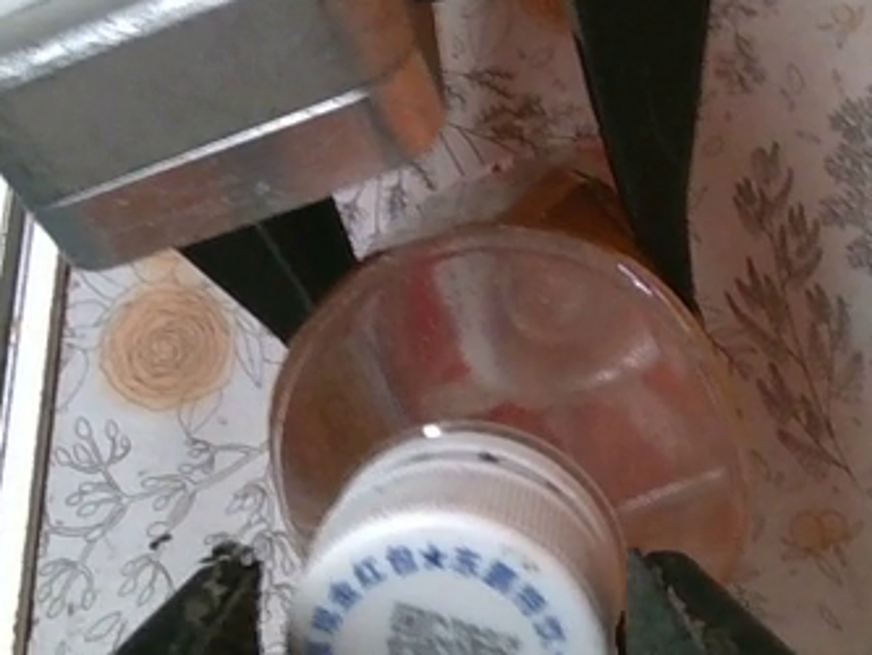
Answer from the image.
- Give me the depth of the white cap at (459, 593). Reply in plain English.
- From the viewpoint of this photo, the white cap at (459, 593) is 0.087 metres away.
- In the wrist camera image, what side-to-side and up-down translation aligns the tool tip with the white cap at (459, 593)? Reply in plain English.
- For a straight-on approach to the white cap at (459, 593), shift the end effector 0.001 metres to the right and 0.007 metres up.
